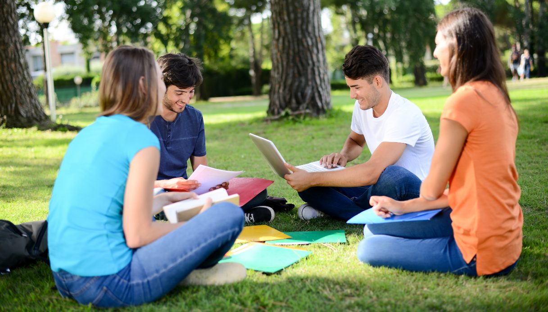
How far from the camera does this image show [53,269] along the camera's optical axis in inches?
89.8

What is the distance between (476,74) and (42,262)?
2.66 metres

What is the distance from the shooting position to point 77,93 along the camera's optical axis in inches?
1174

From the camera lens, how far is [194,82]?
12.4ft

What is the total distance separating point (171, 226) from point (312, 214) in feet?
5.85

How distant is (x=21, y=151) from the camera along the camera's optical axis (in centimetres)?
812

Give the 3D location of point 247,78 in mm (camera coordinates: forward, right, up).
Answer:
(32438, -1653, 4946)

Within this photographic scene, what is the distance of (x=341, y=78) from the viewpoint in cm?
4266

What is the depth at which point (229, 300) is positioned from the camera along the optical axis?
240 centimetres

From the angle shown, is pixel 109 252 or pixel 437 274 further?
pixel 437 274

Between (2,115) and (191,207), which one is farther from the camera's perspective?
(2,115)

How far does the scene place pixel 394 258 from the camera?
8.95ft

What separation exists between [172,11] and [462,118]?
32.7 m

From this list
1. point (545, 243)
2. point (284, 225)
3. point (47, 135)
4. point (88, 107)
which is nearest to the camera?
point (545, 243)

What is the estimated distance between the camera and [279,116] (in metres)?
9.97

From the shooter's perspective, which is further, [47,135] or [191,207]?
[47,135]

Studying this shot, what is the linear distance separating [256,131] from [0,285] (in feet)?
22.7

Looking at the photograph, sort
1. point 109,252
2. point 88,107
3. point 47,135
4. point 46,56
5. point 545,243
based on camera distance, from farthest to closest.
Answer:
point 88,107
point 46,56
point 47,135
point 545,243
point 109,252

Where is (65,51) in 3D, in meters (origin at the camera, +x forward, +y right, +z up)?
(56.38, -22.99, 11.52)

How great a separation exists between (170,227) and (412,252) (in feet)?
4.13

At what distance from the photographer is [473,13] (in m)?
2.37

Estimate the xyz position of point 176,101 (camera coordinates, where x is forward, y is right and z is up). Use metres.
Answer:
(3.79, -0.72, 0.40)

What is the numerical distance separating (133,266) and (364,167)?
5.68 feet
